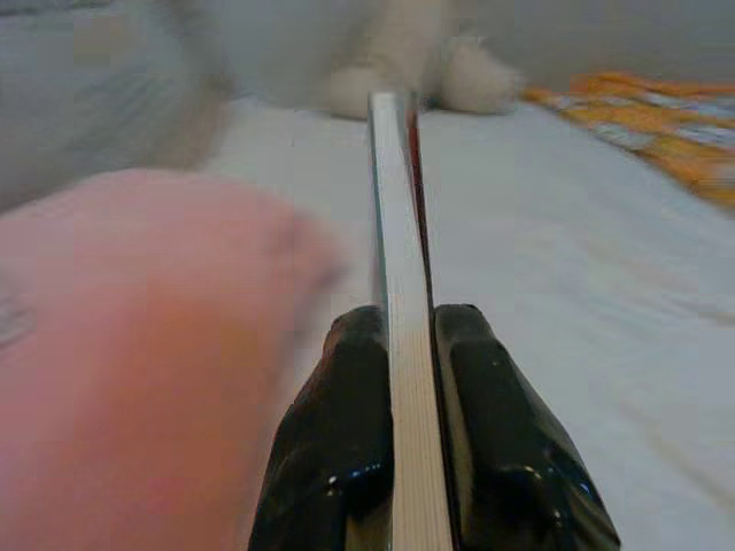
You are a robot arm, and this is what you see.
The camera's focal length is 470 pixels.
Compute the norm of the vector from the thin book at (394, 195) to the spot at (703, 455). Round it. Tell me briefly.
Around 13 inches.
Guess how far the spot at (95, 352) is from the lens. Round it. Tell me briefly.
Around 9 inches.
Which of these two is further from the camera: the spot at (656, 310), the thin book at (394, 195)? Tell me briefly.
the spot at (656, 310)
What distance is there between the spot at (57, 30) and the spot at (95, 352)? Round it. Tell me briefly.
Roughly 18 inches.
Tell me how much more distant the spot at (61, 395) is than the spot at (450, 460). Round it. Tell me briefly.
By about 6 inches.
